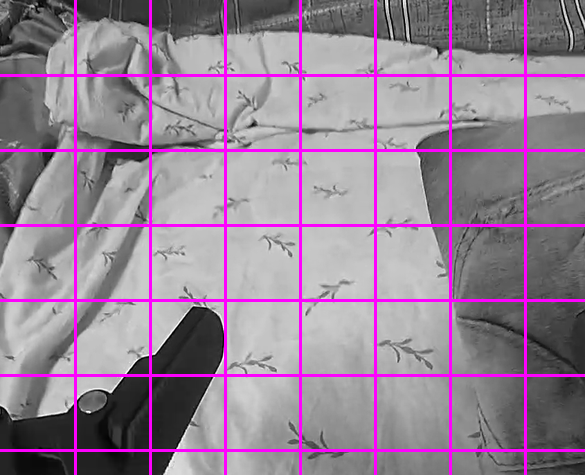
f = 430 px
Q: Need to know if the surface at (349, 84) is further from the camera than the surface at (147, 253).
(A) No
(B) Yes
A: B
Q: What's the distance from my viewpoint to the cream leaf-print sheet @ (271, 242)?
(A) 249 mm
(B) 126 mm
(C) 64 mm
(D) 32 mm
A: A
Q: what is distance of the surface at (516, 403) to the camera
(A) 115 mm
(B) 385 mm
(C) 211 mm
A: A
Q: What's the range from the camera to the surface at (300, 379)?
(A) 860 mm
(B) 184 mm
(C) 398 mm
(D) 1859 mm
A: B
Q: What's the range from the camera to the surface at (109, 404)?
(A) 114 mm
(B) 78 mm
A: B
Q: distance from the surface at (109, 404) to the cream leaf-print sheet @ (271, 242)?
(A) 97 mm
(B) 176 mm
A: B
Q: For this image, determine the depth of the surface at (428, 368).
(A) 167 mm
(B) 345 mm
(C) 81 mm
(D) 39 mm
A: A
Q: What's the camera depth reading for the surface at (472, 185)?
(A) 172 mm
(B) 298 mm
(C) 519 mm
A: A
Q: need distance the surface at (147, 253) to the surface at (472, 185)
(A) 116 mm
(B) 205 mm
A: B
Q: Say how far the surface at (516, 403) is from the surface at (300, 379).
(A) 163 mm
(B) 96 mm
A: B
